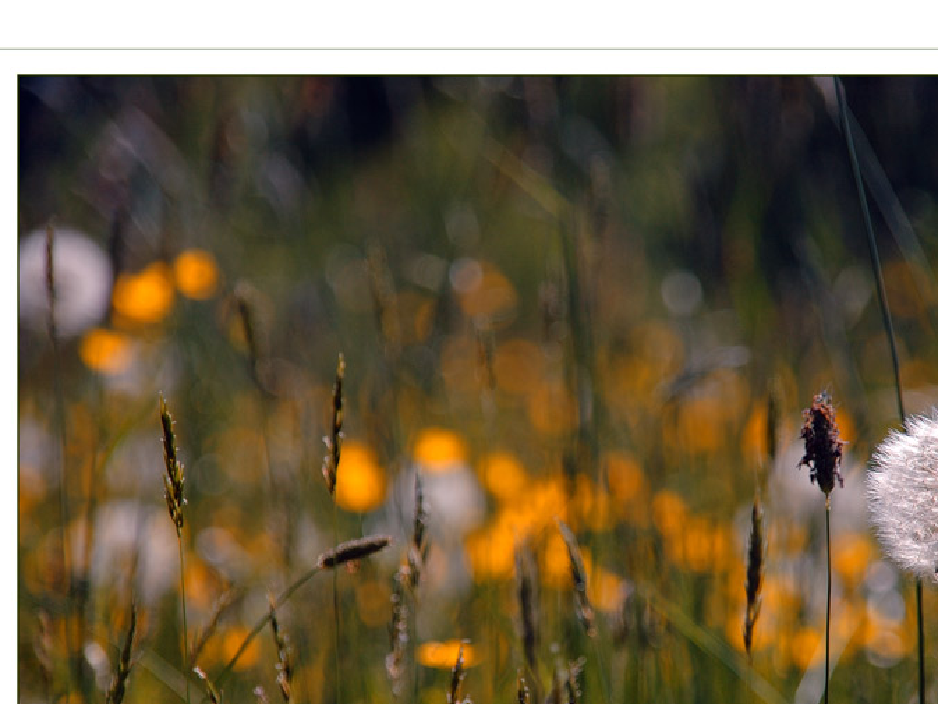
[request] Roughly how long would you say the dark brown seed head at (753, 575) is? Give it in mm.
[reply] 35
